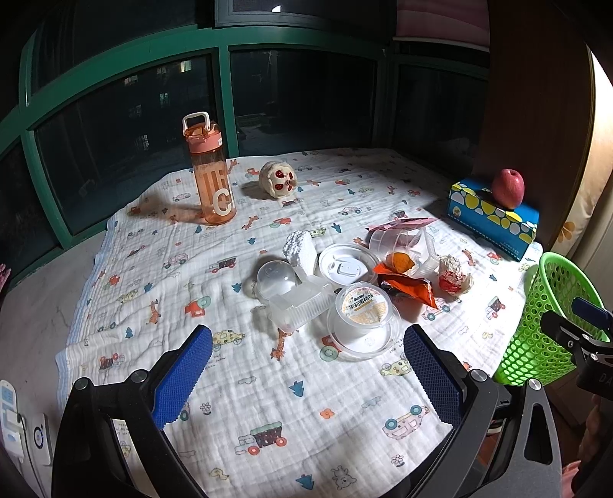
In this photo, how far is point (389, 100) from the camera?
0.752 meters

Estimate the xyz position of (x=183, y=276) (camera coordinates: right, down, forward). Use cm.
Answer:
(-20.9, 2.7, 36.3)

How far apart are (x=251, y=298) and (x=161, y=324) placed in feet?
0.479

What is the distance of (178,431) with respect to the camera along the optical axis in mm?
182

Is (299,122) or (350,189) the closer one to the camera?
(350,189)

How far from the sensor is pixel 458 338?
0.258 metres

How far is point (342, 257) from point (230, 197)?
26.2 centimetres

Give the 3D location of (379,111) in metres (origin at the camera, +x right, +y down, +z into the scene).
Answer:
(0.300, -0.608, 0.789)

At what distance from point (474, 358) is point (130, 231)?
29.09 inches

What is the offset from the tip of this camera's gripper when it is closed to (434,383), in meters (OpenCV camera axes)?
(0.051, 0.014, -0.057)

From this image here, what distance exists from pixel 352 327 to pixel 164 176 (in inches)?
25.31

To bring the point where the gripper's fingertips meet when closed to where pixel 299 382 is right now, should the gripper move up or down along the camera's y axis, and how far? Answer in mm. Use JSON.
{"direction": "down", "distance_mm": 101}

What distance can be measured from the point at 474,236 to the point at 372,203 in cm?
25.6

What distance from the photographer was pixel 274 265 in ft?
1.100

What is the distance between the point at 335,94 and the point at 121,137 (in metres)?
0.709

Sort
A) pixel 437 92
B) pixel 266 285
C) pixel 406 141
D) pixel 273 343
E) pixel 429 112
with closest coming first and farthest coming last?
pixel 273 343
pixel 266 285
pixel 437 92
pixel 429 112
pixel 406 141

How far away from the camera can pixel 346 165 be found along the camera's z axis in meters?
0.725

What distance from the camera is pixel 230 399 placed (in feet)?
0.724

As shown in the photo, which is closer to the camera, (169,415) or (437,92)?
(169,415)

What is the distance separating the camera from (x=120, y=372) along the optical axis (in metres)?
0.223

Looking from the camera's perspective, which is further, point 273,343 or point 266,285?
point 266,285

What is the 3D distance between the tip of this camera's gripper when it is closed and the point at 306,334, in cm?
16.6

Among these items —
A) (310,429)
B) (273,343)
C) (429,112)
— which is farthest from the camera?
(429,112)

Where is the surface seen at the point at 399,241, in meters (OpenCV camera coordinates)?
(0.156, -0.031, 0.373)

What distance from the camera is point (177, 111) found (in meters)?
0.484

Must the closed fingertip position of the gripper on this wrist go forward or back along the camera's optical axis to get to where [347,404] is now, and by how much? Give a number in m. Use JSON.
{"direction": "forward", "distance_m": 0.086}

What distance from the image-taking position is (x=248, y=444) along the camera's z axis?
183mm
